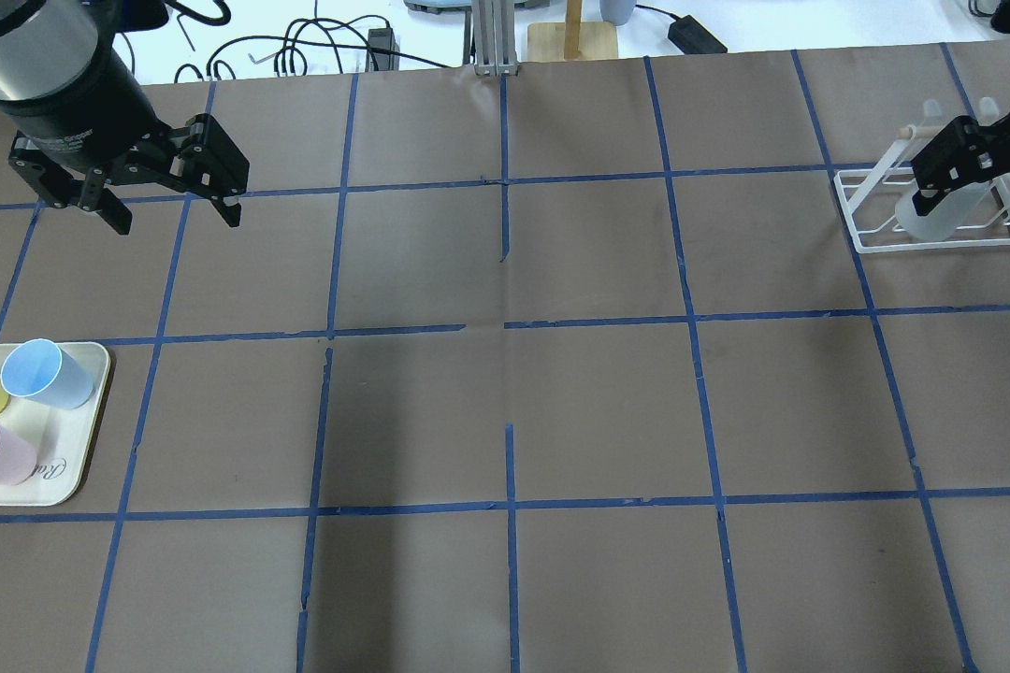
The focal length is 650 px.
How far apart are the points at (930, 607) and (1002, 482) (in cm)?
18.0
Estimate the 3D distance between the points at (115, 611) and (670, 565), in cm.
64.5
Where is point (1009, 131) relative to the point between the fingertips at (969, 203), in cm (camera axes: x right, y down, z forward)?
-4.1, -3.4, -9.7
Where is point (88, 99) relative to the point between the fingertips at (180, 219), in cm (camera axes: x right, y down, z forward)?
2.1, -4.2, -15.7
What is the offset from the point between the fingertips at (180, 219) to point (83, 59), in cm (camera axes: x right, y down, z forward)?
2.6, -6.0, -17.0
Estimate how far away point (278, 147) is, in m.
1.038
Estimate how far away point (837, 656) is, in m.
0.702
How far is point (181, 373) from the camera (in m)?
0.879
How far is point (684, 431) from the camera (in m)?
0.811
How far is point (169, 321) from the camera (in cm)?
91.3
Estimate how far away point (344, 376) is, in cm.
86.6
